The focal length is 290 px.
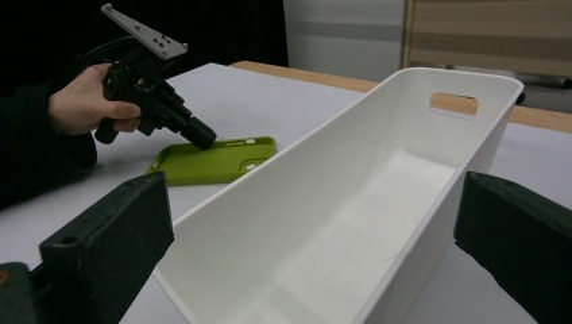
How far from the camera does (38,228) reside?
0.304 m

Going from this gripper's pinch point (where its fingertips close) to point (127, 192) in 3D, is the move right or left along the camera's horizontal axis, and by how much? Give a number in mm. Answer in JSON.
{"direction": "left", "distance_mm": 49}

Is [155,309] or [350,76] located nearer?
[155,309]

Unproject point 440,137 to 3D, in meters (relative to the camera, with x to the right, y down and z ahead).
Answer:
(0.153, -0.024, 0.288)

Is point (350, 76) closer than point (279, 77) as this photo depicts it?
No

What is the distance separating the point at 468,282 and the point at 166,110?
0.339 m

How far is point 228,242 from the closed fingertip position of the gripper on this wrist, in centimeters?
8.8

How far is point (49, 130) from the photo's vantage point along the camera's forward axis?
32.4 centimetres

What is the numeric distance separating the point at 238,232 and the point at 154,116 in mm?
224

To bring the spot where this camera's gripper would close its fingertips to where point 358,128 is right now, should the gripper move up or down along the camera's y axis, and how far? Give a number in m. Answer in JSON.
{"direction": "up", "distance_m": 0.034}

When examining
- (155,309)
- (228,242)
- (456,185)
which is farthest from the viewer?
(155,309)

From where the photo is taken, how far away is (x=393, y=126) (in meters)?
0.297

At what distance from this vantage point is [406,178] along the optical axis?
0.289 meters

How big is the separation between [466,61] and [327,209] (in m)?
1.377

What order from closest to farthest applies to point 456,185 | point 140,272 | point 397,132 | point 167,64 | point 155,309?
point 140,272 → point 456,185 → point 155,309 → point 397,132 → point 167,64

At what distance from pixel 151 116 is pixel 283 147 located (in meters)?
0.161

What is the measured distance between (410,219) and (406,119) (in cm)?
10.8

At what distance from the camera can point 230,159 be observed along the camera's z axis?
0.362 m

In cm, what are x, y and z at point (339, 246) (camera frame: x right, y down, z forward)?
(4.3, 6.8, 23.4)

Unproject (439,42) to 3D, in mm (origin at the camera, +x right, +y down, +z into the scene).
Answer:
(700, -542, 1327)

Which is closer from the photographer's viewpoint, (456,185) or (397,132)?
(456,185)

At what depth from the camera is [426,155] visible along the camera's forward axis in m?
0.305

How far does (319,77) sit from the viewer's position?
2.035 ft

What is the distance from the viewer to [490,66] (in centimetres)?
123.3

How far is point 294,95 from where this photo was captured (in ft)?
1.668

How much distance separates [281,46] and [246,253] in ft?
5.035

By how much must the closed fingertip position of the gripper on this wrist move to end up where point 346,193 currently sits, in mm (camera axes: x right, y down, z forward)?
(46, 23, 153)
